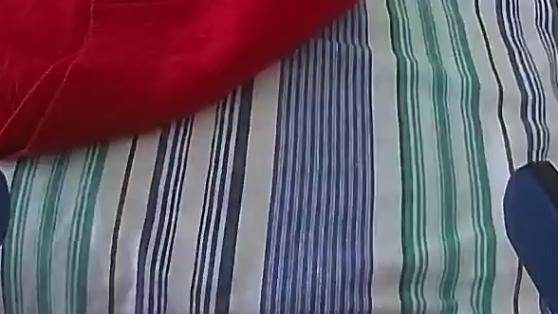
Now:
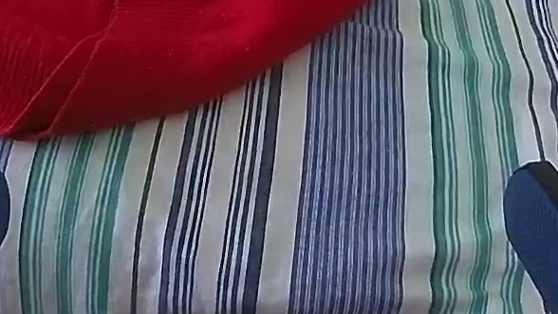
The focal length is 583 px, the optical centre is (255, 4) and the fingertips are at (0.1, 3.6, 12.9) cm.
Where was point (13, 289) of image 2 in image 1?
out of view
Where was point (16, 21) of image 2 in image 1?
out of view
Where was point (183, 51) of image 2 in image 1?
[154, 71]
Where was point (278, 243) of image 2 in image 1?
[248, 256]
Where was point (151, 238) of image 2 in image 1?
[126, 253]
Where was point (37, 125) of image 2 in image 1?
[15, 145]
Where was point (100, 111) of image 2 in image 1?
[74, 131]
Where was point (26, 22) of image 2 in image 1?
[3, 45]
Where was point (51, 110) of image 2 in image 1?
[27, 131]
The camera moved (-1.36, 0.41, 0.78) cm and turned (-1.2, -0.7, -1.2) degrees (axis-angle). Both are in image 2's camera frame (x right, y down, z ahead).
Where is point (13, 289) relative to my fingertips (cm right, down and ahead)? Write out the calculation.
Same point in image 1: out of view, so can't triangulate
Estimated depth: about 25.8 cm
Right of the camera: about -12.5 cm
Down from the camera: about 14.8 cm
Offset = (right, down, depth) - fingertips = (-12.5, 14.8, 25.8) - (0.1, 3.6, 12.9) = (-12.6, 11.2, 12.9) cm
Is that point where the fingertips would close? no
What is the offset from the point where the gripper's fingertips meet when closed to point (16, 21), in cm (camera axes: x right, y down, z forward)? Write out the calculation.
Same point in image 1: out of view, so can't triangulate
Estimated depth: about 30.8 cm
Right of the camera: about -13.4 cm
Down from the camera: about 0.9 cm
Offset = (right, down, depth) - fingertips = (-13.4, 0.9, 30.8) - (0.1, 3.6, 12.9) = (-13.5, -2.7, 17.9) cm
Is that point where the fingertips would close? no
